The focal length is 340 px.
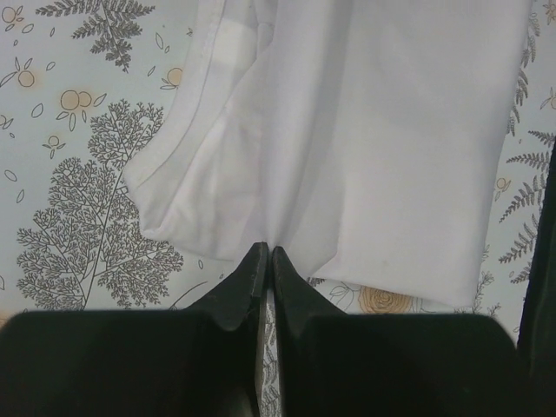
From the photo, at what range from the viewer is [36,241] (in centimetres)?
18.9

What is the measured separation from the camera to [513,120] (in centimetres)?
24.0

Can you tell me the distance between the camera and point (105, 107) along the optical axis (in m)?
0.19

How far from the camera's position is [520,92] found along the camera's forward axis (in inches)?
9.45

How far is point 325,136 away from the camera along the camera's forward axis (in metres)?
0.20

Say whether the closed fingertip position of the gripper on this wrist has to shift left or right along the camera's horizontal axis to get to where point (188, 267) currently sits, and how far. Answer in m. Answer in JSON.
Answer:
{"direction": "left", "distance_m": 0.048}

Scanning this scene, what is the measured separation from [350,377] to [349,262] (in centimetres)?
17.9

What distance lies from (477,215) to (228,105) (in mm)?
164

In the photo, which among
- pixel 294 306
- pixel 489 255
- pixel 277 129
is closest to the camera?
pixel 294 306

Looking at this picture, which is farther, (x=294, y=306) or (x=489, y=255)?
(x=489, y=255)

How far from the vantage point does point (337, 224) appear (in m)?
0.20

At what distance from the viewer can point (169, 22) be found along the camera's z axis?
19.5cm

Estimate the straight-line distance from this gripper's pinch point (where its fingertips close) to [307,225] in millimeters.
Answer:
50

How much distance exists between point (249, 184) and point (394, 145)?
0.292 ft

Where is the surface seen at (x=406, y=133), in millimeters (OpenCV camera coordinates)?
(80, -46, 201)

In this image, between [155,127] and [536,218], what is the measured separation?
27.4cm

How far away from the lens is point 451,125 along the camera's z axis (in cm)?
20.1

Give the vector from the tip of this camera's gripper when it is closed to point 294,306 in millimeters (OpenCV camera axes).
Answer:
(7, 5, -68)

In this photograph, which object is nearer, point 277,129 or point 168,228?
point 277,129

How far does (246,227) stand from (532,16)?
25.0cm

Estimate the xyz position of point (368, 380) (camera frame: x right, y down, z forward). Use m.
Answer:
(0.009, 0.015, 0.030)

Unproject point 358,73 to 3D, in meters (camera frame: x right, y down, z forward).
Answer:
(0.051, -0.080, 0.197)

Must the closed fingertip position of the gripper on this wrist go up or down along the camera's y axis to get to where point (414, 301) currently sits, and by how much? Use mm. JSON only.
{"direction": "down", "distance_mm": 44}

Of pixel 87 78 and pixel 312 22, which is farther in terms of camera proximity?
pixel 87 78

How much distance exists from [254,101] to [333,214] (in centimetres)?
8.0

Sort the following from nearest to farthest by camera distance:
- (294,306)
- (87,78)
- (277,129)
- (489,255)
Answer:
1. (294,306)
2. (277,129)
3. (87,78)
4. (489,255)

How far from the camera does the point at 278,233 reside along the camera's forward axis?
154 millimetres
